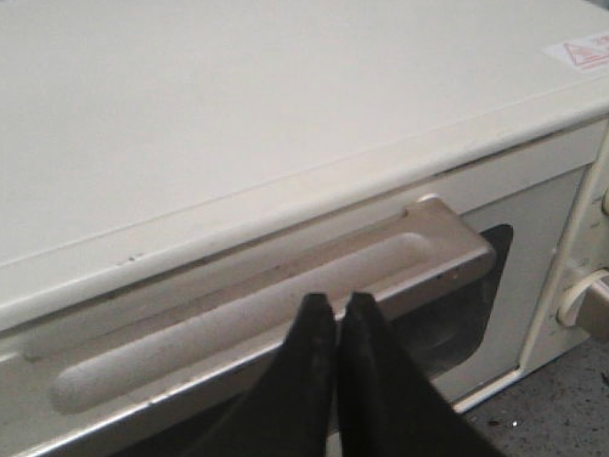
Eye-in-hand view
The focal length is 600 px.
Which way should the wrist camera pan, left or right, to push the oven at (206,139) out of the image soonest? right
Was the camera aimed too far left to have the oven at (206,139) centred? no
